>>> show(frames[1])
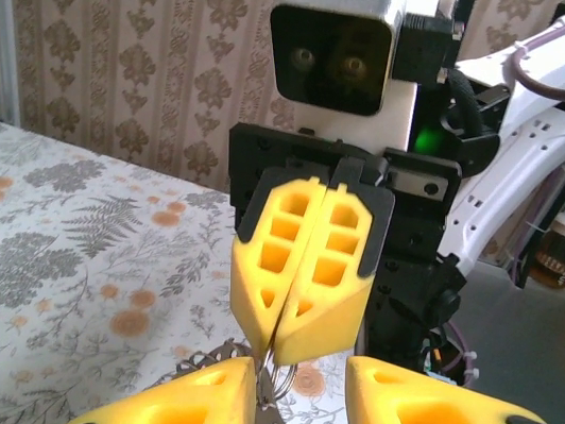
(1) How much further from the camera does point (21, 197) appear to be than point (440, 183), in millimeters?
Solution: 422 millimetres.
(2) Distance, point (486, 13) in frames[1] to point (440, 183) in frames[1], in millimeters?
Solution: 579 millimetres.
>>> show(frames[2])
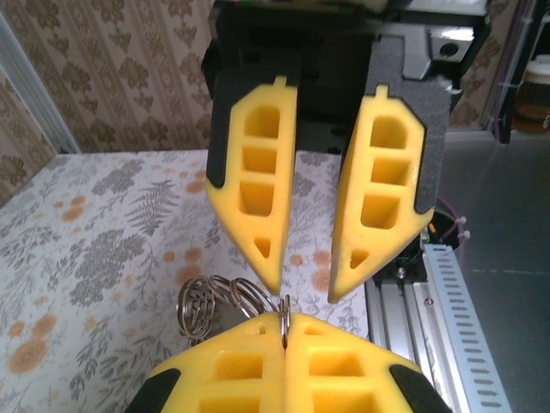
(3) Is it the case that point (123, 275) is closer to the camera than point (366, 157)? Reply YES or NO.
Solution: NO.
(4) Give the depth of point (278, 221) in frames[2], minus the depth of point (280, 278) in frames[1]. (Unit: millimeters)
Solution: -34 millimetres.
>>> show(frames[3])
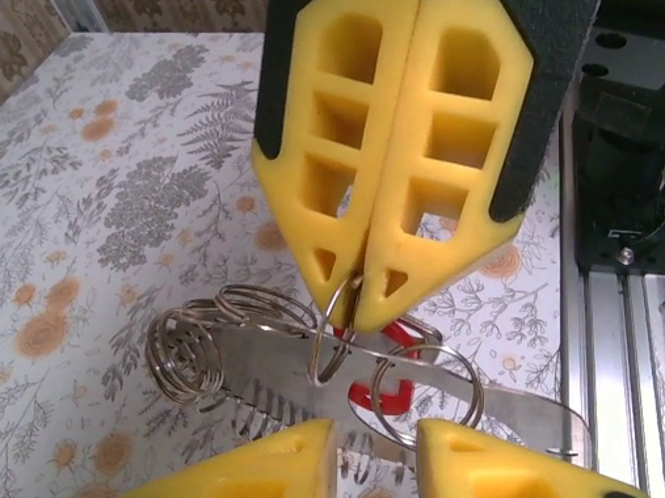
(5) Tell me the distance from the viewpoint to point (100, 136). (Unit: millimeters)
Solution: 629 millimetres.
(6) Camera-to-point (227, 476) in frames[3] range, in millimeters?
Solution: 72 millimetres.
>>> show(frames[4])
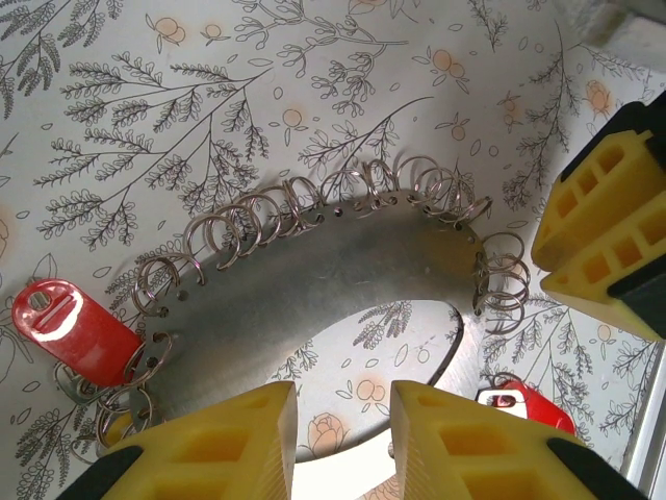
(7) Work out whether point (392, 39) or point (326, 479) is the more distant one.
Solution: Point (392, 39).
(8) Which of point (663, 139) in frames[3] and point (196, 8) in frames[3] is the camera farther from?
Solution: Point (196, 8) in frames[3].
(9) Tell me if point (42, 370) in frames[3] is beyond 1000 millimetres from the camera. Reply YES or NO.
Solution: NO.
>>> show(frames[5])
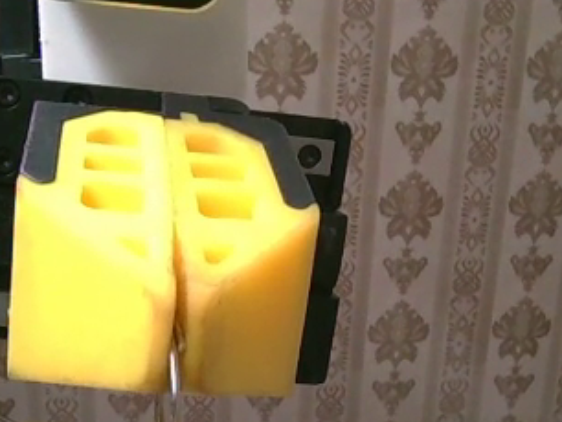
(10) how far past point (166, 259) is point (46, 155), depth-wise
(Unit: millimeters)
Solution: 21 millimetres.
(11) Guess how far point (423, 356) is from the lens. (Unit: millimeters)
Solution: 790 millimetres.
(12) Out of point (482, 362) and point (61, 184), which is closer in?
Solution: Point (61, 184).
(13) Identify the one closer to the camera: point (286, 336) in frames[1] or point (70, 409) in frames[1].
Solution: Point (286, 336) in frames[1].
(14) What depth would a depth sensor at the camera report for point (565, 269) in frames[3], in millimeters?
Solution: 412 millimetres.
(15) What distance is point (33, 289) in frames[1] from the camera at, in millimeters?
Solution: 458 millimetres.
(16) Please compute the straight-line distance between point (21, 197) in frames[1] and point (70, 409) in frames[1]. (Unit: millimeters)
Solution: 360 millimetres.
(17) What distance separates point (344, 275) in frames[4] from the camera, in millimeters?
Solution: 188 millimetres.
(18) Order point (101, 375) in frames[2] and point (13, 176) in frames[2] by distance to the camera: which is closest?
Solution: Point (101, 375) in frames[2].
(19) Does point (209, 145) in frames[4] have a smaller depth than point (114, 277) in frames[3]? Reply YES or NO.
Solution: YES.
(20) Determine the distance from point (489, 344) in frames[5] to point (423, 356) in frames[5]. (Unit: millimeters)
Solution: 77 millimetres.
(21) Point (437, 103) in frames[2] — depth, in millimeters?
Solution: 100 millimetres.
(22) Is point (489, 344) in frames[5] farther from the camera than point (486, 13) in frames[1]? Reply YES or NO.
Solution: YES.
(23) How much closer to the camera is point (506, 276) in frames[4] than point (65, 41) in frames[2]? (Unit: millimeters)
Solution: 491 millimetres.
